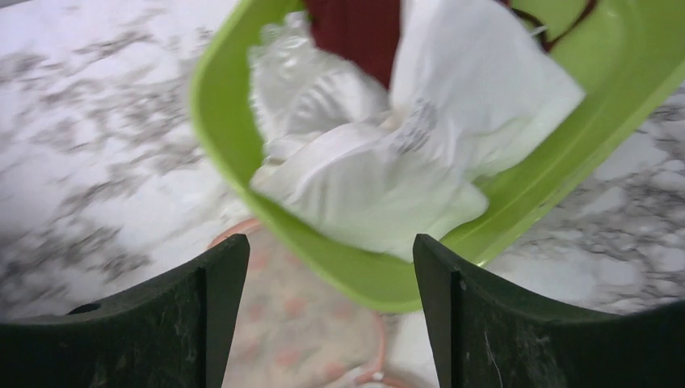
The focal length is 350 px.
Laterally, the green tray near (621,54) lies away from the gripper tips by 23.9 centimetres right.
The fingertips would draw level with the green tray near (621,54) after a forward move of 19.1 centimetres.
